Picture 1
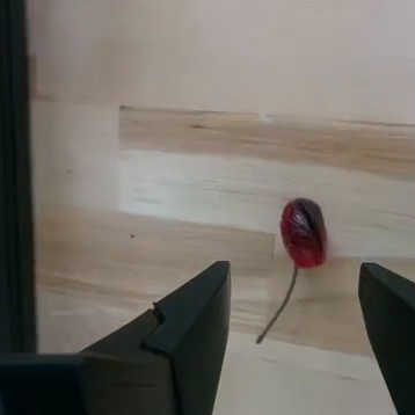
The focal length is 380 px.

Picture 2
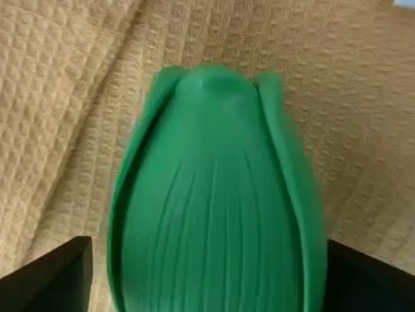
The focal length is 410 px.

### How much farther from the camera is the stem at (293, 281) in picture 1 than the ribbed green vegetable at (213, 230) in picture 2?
6.7cm

